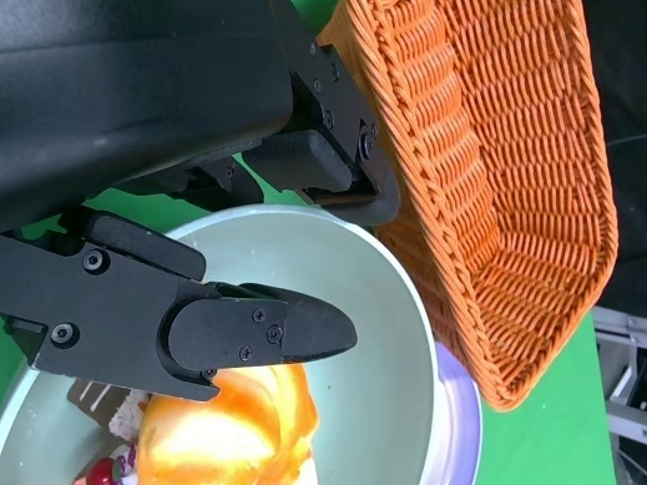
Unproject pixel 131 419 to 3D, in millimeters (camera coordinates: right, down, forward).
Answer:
(-74, 68, 183)

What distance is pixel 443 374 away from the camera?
370 mm

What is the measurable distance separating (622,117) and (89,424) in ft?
2.717

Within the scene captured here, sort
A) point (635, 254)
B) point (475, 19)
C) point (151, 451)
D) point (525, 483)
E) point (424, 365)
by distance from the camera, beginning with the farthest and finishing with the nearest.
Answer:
point (635, 254) > point (525, 483) > point (475, 19) > point (424, 365) > point (151, 451)

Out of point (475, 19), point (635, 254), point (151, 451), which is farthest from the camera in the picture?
point (635, 254)

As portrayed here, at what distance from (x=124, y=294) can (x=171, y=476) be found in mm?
85

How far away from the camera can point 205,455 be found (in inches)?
6.08

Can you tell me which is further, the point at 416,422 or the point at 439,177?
the point at 439,177

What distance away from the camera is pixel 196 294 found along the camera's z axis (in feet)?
0.360

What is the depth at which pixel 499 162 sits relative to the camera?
1.324 feet

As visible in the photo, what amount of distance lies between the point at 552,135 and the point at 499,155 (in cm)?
4.1

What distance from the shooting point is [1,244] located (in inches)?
3.12

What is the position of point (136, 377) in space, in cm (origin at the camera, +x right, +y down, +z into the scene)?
(-3.9, 2.8, 9.9)

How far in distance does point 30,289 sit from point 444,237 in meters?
0.214

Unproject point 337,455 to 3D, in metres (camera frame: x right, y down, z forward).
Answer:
(0.007, 0.117, 0.265)

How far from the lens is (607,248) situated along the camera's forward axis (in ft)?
1.294

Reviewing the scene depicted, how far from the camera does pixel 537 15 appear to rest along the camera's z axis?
0.340 metres

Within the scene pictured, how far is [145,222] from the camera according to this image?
0.801 ft

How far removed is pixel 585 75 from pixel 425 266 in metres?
0.184

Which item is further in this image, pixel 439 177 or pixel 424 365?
pixel 439 177

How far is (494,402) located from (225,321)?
0.256m

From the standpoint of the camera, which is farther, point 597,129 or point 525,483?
point 525,483

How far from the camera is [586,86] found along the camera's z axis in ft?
1.140
